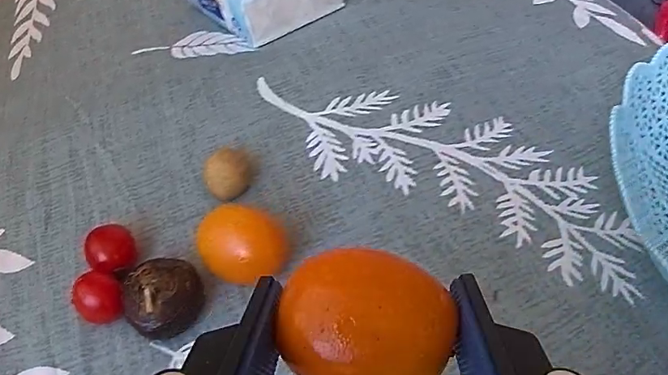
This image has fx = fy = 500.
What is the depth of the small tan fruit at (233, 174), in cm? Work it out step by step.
Actual span: about 2.8 cm
Edge pixels: (203, 174), (253, 174)
Apparent span = 253 - 203 = 50 px
Distance = focal length * actual span / apparent span = 500 * 2.8 / 50 = 28.0 cm
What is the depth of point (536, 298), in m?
0.22
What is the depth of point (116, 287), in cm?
21.2
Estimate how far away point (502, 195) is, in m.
0.26
